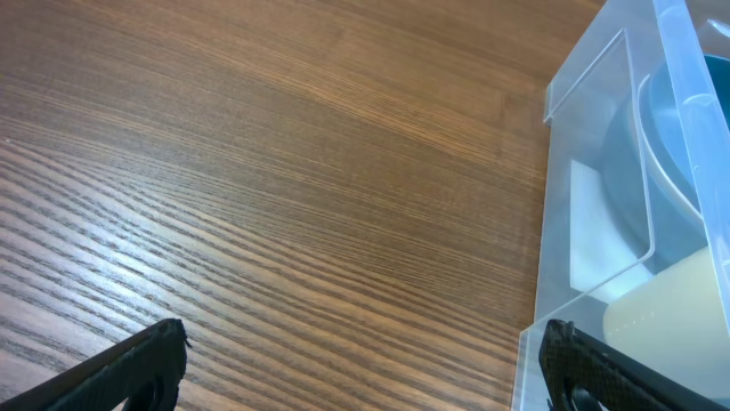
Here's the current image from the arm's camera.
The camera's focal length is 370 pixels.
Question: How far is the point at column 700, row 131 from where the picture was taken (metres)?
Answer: around 0.146 m

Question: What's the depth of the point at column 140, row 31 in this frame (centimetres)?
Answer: around 27.8 cm

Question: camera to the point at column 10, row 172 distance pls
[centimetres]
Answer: around 20.1 cm

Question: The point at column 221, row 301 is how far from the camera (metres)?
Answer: around 0.193 m

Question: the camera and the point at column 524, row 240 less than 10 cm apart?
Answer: no

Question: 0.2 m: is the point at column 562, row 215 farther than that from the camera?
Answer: yes

